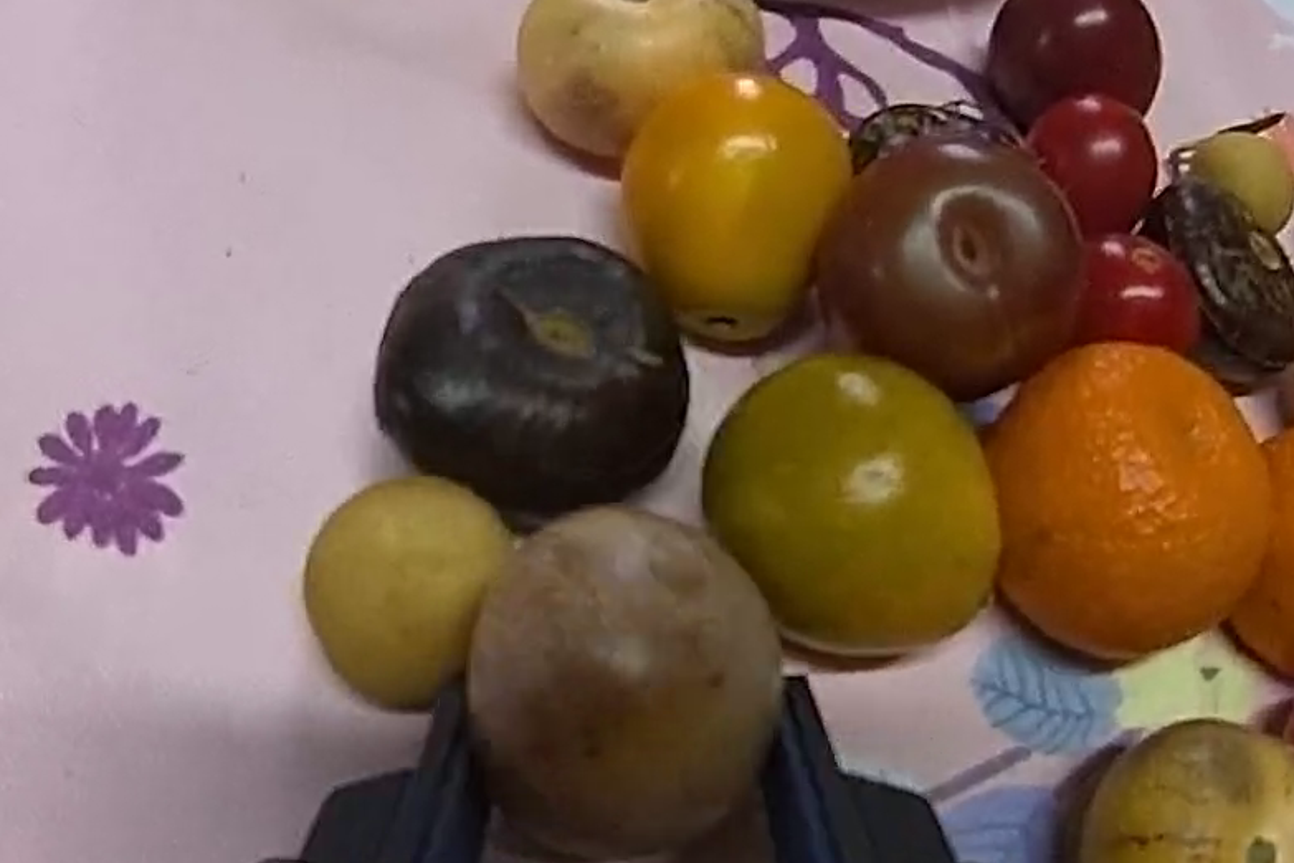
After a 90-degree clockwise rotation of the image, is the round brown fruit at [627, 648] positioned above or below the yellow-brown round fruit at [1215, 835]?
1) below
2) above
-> 2)
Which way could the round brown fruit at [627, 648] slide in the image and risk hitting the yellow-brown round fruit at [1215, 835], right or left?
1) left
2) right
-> 2)
